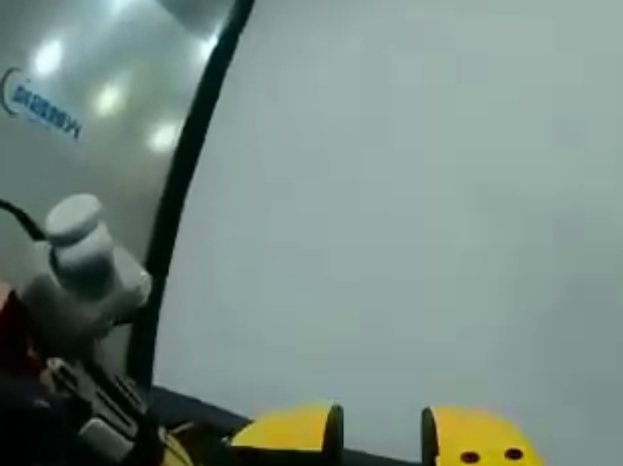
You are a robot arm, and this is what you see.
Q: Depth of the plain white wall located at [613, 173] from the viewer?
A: Looks like 53.2 cm.
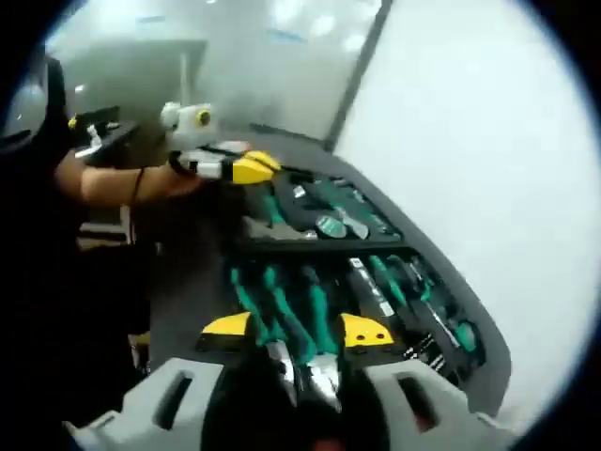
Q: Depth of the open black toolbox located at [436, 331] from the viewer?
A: Looks like 20.1 cm.
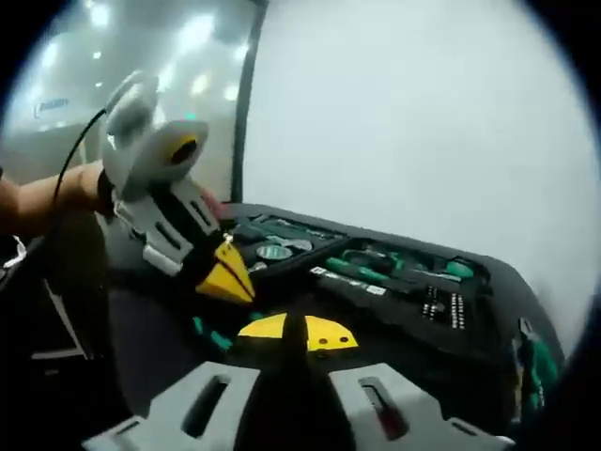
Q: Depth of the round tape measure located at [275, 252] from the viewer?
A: Looks like 29.9 cm.
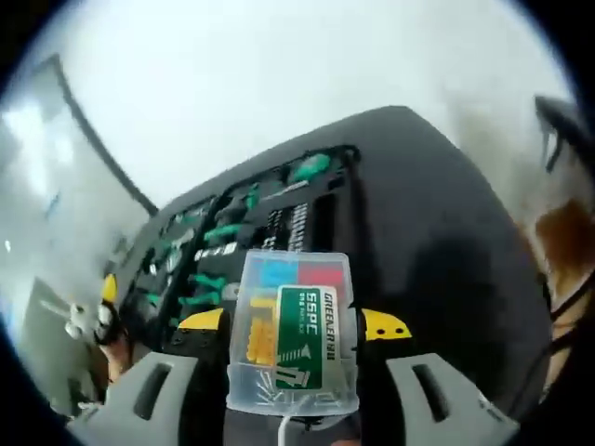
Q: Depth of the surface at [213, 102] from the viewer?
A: Looks like 49.7 cm.
